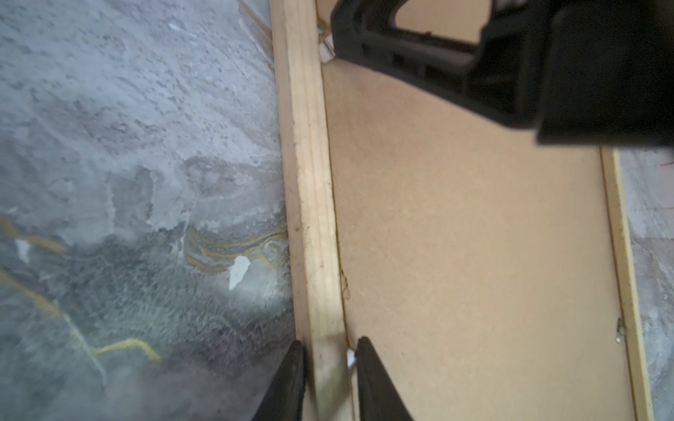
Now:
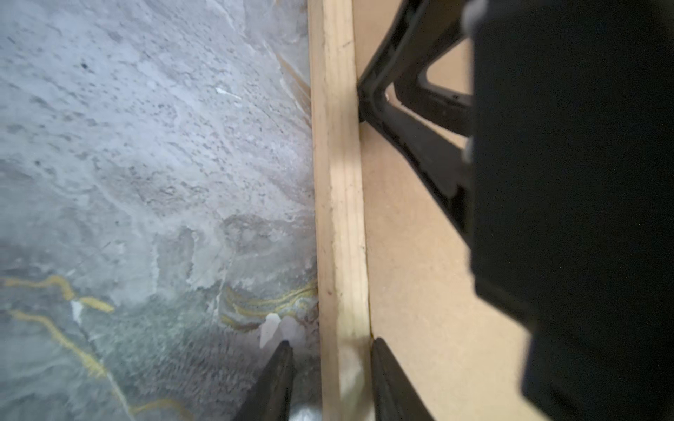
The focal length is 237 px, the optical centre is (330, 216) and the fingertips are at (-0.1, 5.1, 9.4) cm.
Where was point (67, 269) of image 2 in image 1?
[8, 207]
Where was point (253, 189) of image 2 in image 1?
[214, 131]
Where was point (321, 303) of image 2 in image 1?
[291, 245]
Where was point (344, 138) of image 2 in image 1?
[306, 73]
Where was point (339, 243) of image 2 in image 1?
[304, 177]
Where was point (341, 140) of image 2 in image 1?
[302, 75]
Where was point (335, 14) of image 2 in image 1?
out of view
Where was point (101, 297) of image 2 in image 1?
[50, 236]
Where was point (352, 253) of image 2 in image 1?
[318, 188]
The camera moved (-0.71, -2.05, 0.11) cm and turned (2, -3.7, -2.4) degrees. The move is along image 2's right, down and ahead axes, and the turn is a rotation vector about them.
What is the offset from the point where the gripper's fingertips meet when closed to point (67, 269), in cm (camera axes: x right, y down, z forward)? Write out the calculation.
In image 1: (8, 207)
Lens distortion: small
Without the rotation = (8, 207) rotated by (-2, 3.7, 2.4) degrees = (49, 204)
Parallax in y = 204 - 269 = -65 px
Pixels from centre = 204 - 216 = -12 px
Depth = (focal length * move down - pixels from centre * move ahead) / parallax = (237 * (-2.05) - (-12) * 0.11) / (-65) = (-485.85 - (-1.32)) / (-65) = -484.53 / (-65) = 7.5 cm
Right of the camera = (x - centre x) * depth / focal length = (67 - 330) * 7.5 / 237 = -8.3 cm
Down from the camera = (y - centre y) * depth / focal length = (269 - 216) * 7.5 / 237 = 1.7 cm
Offset = (right, down, depth) - fingertips = (-8.3, 1.7, 7.5) - (-0.1, 5.1, 9.4) = (-8.2, -3.4, -1.9) cm
Would the fingertips close on that exact spot? no
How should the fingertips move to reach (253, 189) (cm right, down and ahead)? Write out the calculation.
In image 1: (214, 131)
Lens distortion: small
Without the rotation = (214, 131) rotated by (-2, 3.7, 2.4) degrees = (237, 138)
Parallax in y = 138 - 189 = -51 px
Pixels from centre = 138 - 216 = -78 px
Depth = (focal length * move down - pixels from centre * move ahead) / parallax = (237 * (-2.05) - (-78) * 0.11) / (-51) = (-485.85 - (-8.58)) / (-51) = -477.27 / (-51) = 9.4 cm
Right of the camera = (x - centre x) * depth / focal length = (253 - 330) * 9.4 / 237 = -3.1 cm
Down from the camera = (y - centre y) * depth / focal length = (189 - 216) * 9.4 / 237 = -1.1 cm
Offset = (right, down, depth) - fingertips = (-3.1, -1.1, 9.4) - (-0.1, 5.1, 9.4) = (-3.0, -6.2, 0.0) cm
Would the fingertips close on that exact spot? no
